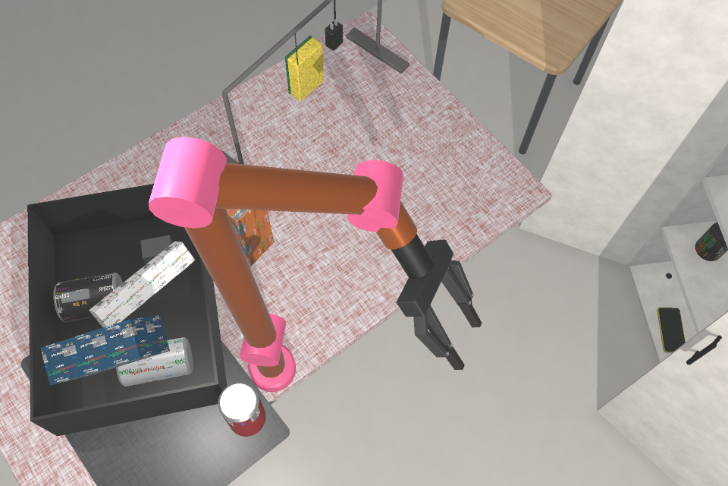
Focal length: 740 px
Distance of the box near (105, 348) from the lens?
Roughly 1.17 meters
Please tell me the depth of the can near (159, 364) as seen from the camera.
Roughly 1.28 meters
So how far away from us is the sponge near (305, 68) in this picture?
Roughly 1.44 meters
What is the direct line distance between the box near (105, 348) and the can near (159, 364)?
Roughly 0.13 meters
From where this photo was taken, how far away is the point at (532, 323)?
Roughly 2.30 meters
